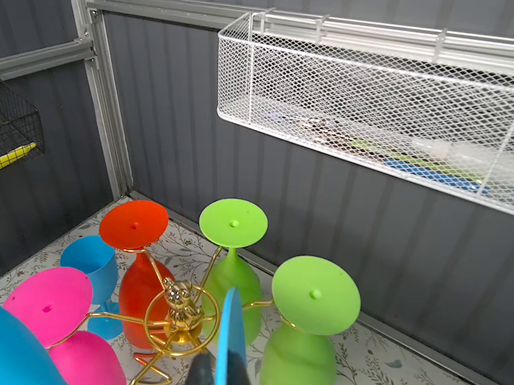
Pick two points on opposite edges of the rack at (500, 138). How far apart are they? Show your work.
Actual span ≈ 15.8 cm
Edge pixels: (403, 178), (436, 42)
Span in the image = √((436 − 403)² + (178 − 42)²) = 140 px
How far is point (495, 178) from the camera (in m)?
0.326
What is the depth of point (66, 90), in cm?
76.0
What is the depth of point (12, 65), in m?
0.637
